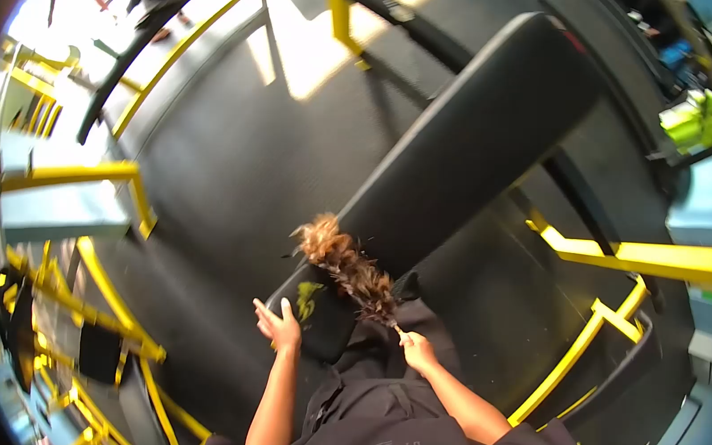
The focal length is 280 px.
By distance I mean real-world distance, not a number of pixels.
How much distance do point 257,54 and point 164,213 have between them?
97.4 cm

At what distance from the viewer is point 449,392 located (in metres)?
0.43

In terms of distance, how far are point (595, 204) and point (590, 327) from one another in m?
1.25

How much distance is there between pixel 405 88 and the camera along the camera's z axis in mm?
987

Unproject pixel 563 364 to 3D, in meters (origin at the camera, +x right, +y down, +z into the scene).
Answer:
(1.260, 0.881, 1.159)

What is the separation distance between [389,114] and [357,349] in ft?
3.23

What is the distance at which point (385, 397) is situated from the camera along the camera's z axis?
18.73 inches

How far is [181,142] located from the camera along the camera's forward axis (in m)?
1.17

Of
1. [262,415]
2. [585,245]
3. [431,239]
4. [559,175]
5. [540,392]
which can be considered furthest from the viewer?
[540,392]

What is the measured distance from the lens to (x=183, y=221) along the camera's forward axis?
4.061ft

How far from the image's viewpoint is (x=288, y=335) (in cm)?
51.8

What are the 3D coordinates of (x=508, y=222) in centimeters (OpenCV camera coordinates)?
(77.4, -0.5, 124.5)

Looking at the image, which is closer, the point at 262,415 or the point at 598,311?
the point at 262,415

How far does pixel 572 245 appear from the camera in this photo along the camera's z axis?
840 mm

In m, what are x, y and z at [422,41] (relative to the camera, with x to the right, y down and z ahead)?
(0.159, -0.471, 0.583)

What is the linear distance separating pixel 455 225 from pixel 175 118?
1.42 meters

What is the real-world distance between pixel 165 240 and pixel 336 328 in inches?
45.31

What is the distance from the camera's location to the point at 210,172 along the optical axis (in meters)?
1.22

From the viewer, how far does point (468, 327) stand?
1243mm

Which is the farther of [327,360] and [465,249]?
[465,249]

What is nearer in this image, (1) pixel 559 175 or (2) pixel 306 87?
(1) pixel 559 175

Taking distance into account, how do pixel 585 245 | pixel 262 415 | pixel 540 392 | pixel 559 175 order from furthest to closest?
pixel 540 392 > pixel 585 245 > pixel 559 175 > pixel 262 415

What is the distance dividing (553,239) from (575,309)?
2.453 feet
